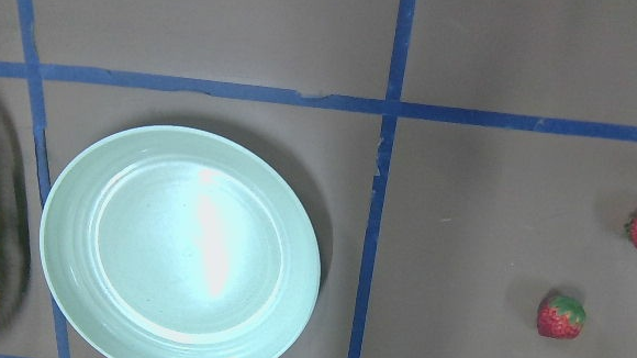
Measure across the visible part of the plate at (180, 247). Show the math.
True size ≈ 19.4 cm
Edges: (41, 254), (317, 254)
Size in pixels = 317 - 41 = 276 px
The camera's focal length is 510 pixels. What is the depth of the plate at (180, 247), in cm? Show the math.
Distance from the camera = focal length · true size / size in pixels = 510 · 19.4 / 276 = 35.8 cm
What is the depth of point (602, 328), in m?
0.400
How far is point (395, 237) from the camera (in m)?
0.375
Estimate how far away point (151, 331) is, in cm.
40.0
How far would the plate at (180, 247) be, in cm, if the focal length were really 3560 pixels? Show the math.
Distance from the camera = focal length · true size / size in pixels = 3560 · 19.4 / 276 = 250.2 cm
